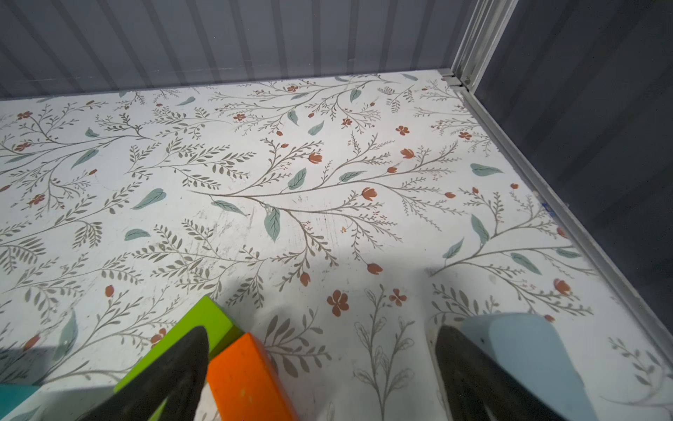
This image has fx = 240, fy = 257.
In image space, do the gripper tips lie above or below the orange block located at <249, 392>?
above

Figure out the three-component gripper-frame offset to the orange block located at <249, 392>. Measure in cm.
left: 4.1 / down: 5.0 / forward: 0.8

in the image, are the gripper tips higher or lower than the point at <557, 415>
higher

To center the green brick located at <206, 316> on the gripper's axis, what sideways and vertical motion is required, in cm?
left: 7.5 / down: 3.5

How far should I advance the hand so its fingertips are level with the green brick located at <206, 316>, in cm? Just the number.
4.0

